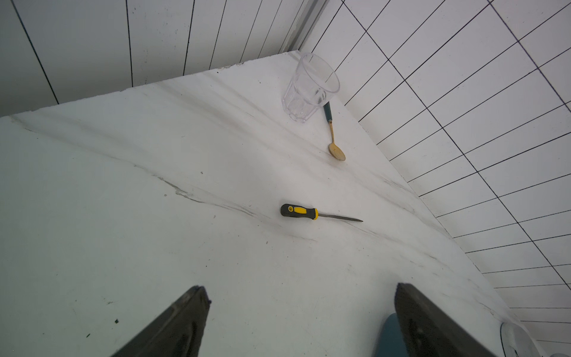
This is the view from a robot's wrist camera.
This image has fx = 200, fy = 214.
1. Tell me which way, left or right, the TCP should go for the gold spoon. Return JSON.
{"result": "right"}
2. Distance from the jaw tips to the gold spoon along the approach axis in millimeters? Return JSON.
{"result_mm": 323}
